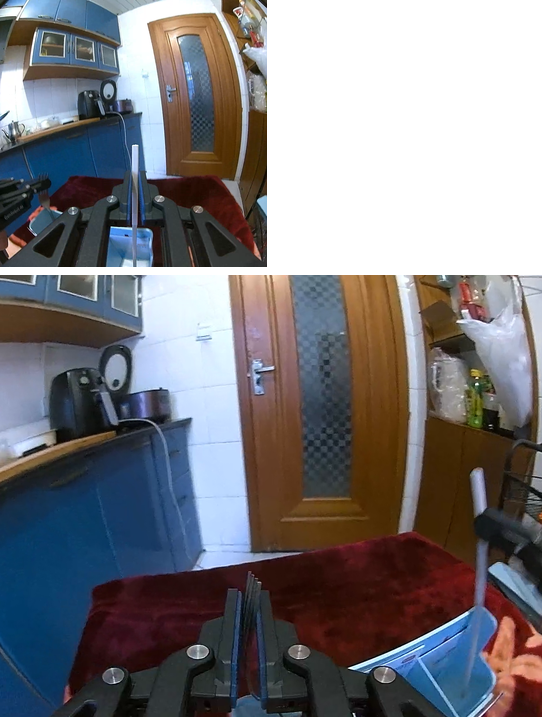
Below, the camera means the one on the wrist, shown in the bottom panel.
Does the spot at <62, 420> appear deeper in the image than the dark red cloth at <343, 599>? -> yep
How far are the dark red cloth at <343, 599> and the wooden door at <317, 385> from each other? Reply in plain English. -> About 114.2cm apart.
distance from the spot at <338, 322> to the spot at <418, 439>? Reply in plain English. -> roughly 70.7cm
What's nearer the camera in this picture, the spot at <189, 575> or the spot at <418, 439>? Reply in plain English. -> Should be the spot at <189, 575>.
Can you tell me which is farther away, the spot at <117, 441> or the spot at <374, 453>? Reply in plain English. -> The spot at <374, 453>, by depth.
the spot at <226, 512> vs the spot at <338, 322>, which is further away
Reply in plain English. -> the spot at <226, 512>
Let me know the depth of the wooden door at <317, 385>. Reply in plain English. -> The depth is 124.6cm.
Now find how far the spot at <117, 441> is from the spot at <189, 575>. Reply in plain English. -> roughly 57.2cm
